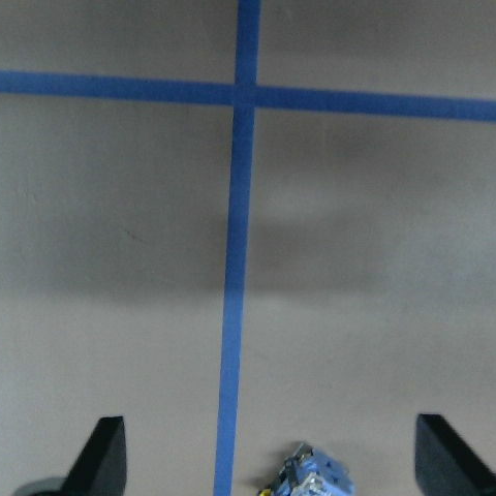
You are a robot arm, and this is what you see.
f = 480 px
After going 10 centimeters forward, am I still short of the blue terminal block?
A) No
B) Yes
A
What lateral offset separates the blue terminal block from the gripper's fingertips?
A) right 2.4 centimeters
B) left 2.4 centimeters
A
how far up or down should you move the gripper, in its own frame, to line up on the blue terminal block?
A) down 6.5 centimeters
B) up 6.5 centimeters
A
